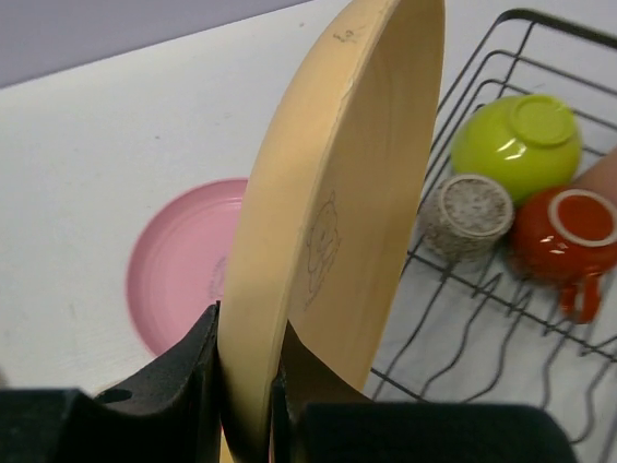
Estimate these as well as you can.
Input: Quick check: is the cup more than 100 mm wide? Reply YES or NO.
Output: NO.
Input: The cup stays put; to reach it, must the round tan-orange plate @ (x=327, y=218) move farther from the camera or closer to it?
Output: Farther.
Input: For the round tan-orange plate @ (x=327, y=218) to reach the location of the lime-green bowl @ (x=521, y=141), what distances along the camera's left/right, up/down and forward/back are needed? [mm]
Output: 187 mm to the right, 83 mm up and 171 mm forward.
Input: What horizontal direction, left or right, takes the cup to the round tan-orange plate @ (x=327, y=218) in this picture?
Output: Left.
